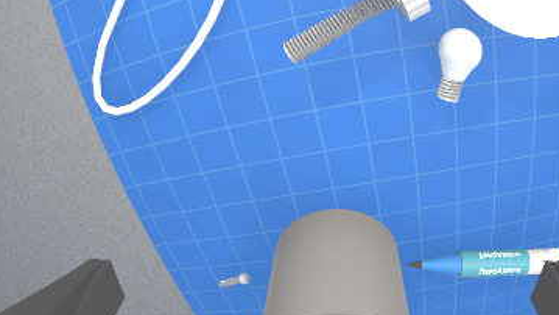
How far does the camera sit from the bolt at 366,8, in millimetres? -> ~159 millimetres
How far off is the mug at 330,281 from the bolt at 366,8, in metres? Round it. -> ~0.13 metres
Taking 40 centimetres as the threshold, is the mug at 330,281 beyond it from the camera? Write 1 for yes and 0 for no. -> 0
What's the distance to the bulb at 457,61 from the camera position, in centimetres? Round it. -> ~16 centimetres
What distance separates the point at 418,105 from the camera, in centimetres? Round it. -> ~19 centimetres
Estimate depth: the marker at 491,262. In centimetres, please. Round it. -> ~22 centimetres
